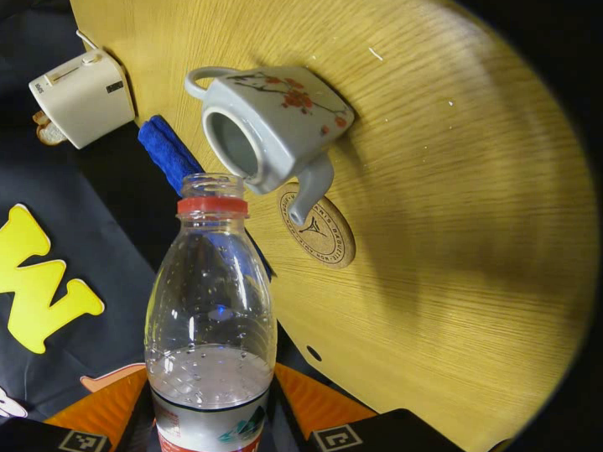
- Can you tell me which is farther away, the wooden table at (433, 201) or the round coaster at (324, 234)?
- The round coaster.
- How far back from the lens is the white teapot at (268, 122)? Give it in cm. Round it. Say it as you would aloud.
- Ten centimetres.
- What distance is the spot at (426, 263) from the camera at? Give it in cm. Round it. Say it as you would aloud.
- Eighteen centimetres.
